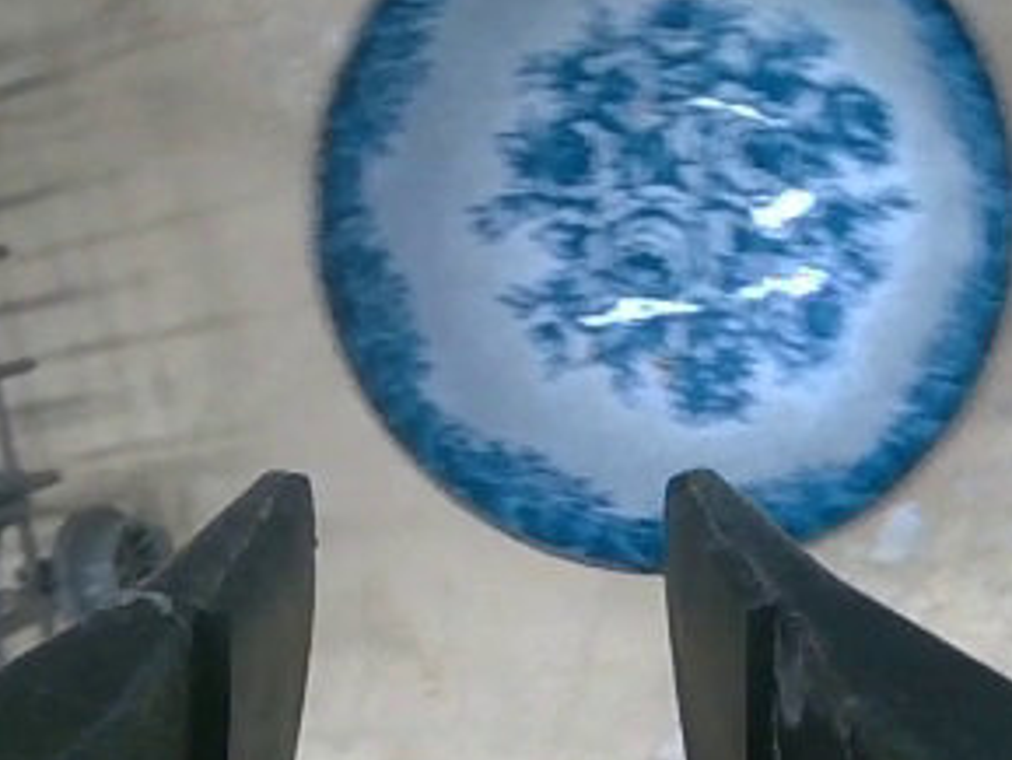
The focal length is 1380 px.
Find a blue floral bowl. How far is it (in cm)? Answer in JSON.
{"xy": [670, 187], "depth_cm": 26.6}
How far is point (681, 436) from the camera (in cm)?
25.9
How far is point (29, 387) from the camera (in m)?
0.392
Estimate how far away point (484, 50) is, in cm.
25.1
